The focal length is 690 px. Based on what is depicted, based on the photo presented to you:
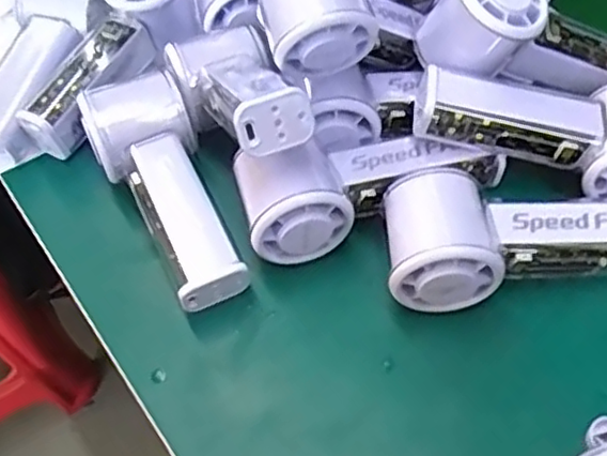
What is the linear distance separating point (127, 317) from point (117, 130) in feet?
0.357

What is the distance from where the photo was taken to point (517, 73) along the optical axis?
408 millimetres

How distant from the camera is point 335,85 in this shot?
0.405 metres

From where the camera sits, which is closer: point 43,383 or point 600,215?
point 600,215

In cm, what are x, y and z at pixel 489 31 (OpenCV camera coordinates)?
(10.4, -10.9, 38.3)

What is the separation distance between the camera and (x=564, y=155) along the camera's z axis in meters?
0.386

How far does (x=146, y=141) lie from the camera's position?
40.4cm

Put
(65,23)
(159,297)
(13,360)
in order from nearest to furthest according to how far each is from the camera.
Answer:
(159,297) < (65,23) < (13,360)

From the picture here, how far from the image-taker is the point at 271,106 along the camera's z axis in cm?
33.5

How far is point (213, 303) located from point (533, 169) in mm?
201

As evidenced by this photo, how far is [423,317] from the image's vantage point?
0.374 m

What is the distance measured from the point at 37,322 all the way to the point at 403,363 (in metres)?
0.828

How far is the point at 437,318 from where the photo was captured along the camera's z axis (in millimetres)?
374

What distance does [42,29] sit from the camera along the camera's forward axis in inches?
18.41

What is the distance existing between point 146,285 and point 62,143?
11.9 cm

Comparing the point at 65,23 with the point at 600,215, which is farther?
the point at 65,23

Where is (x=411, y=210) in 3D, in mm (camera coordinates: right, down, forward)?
(56, -9, 355)

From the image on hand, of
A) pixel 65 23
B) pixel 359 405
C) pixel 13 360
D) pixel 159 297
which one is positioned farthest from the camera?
pixel 13 360

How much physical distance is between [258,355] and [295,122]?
126mm

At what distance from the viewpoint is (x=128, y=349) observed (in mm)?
384

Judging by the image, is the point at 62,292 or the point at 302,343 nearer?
the point at 302,343

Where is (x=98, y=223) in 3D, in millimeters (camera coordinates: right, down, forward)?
(-131, -3, 441)
